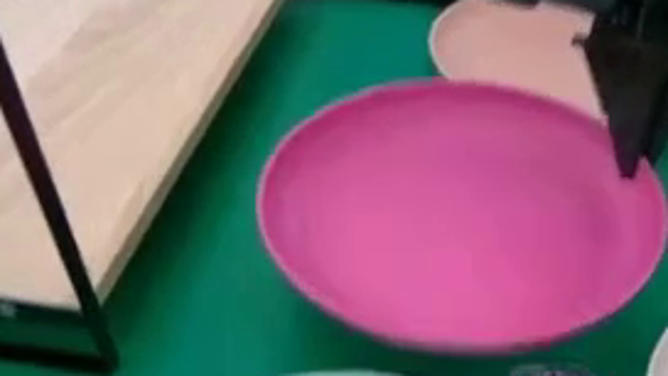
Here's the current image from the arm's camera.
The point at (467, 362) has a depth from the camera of 14.8 in.
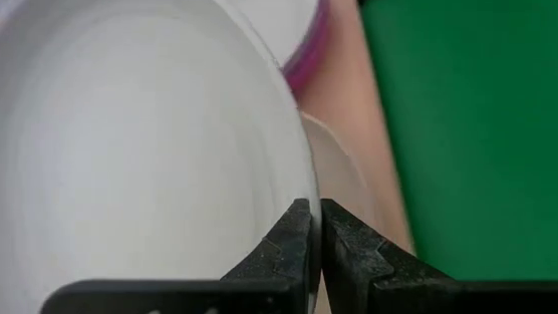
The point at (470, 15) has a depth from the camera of 10.4 in.
